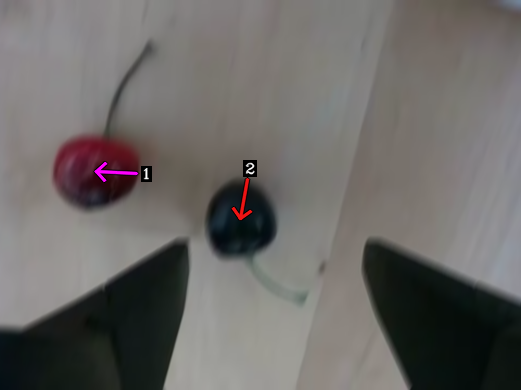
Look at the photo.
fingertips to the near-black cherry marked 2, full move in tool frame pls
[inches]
Roughly 0.5 inches left, 0.5 inches up and 0.2 inches forward.

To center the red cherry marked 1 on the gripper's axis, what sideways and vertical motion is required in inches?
2.2 inches left and 1.1 inches up, then it's aligned.

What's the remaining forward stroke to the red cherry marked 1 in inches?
About 0.2 inches, forward only.

